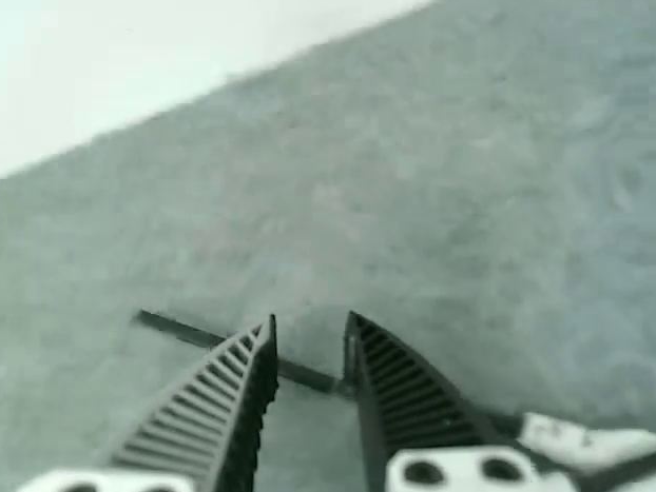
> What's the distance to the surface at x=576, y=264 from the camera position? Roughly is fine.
16 cm
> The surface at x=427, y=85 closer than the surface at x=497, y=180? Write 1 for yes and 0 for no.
0
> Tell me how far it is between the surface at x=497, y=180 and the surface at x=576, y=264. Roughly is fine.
4 cm
